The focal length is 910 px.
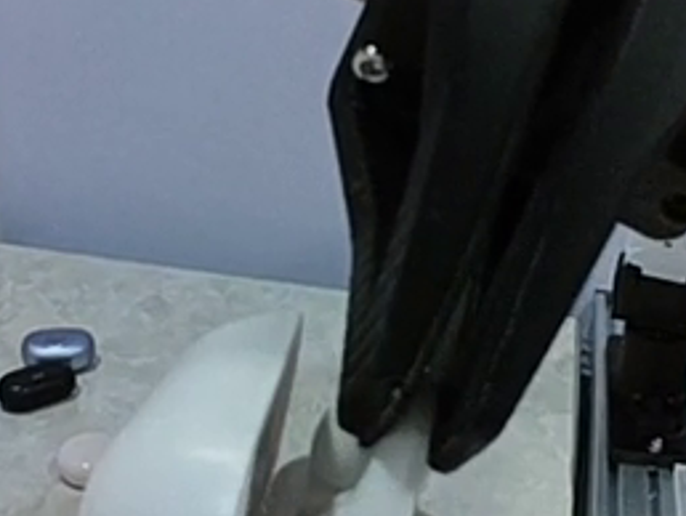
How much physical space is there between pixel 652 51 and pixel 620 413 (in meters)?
0.618

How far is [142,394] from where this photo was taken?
0.707 m

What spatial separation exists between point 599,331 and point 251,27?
458mm

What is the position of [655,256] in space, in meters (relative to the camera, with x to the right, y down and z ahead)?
(0.230, 0.000, 0.641)

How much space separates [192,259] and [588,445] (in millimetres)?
524

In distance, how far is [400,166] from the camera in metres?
0.138

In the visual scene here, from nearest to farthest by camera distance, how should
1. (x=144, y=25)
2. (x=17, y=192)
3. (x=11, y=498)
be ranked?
(x=11, y=498), (x=144, y=25), (x=17, y=192)

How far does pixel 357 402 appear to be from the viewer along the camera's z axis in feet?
0.317

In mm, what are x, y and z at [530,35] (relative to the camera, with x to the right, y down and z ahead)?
(21, -25, 99)

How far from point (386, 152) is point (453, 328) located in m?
0.048

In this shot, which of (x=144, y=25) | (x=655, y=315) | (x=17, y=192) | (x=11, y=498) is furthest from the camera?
(x=17, y=192)

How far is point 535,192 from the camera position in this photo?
9.9 cm

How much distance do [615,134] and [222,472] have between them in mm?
57

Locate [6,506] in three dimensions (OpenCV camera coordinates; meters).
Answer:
(-0.223, 0.167, 0.560)

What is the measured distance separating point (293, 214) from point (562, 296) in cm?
87.4

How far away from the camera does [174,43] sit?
93.3cm

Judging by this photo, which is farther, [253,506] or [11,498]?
[11,498]

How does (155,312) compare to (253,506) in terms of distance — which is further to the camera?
(155,312)

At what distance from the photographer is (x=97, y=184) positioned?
1.018 meters

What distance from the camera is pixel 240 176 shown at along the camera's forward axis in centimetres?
96.6

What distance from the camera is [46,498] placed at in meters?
0.572

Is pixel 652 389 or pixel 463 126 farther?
pixel 652 389

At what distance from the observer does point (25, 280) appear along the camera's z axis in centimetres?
90.2
